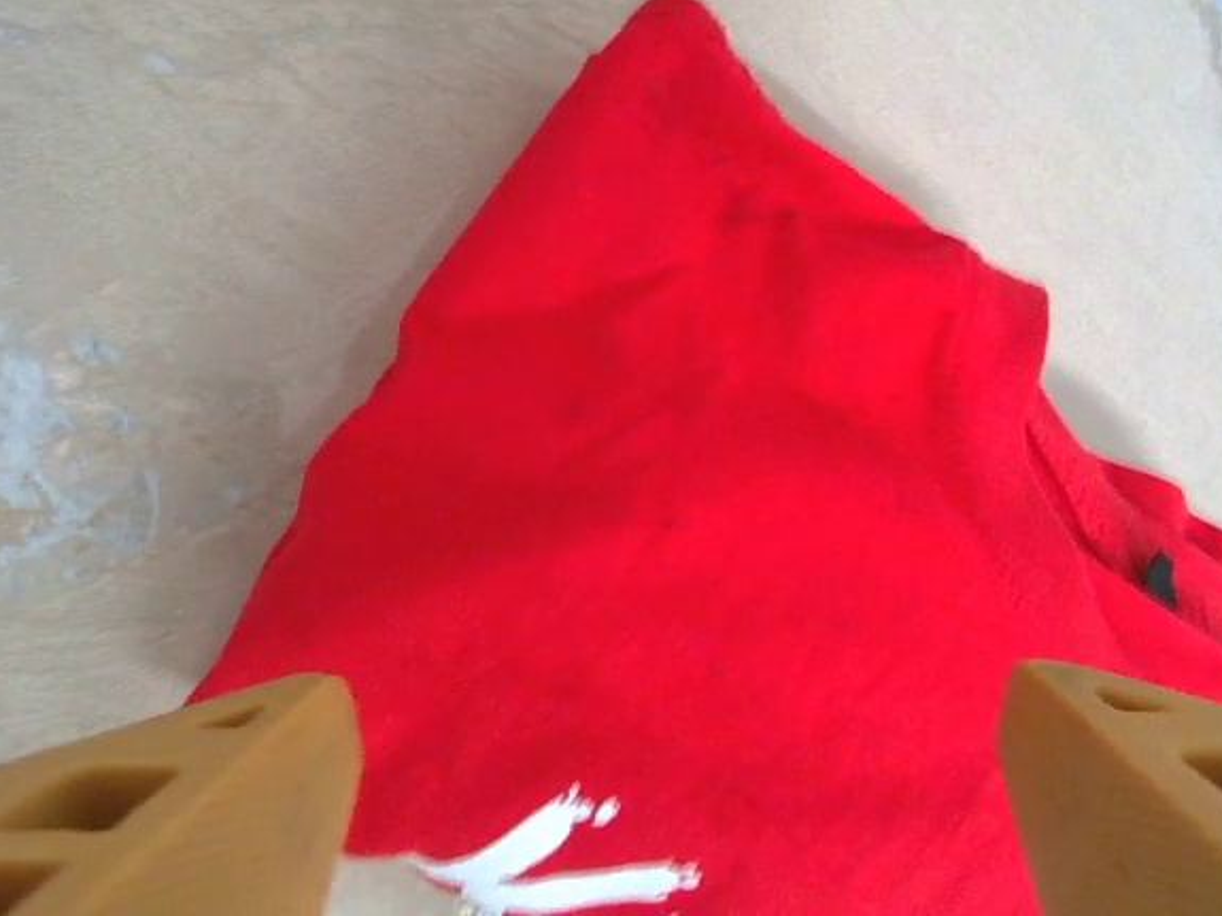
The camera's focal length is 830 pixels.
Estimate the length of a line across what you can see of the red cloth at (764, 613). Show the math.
Real span ≈ 16.4 cm
Edge pixels: (549, 872), (1036, 287)
Span in the image = √((1036 - 549)² + (872 - 287)²) = 761 px
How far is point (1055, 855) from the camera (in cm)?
8.3
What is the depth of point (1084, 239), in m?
0.28
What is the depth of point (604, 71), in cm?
15.2
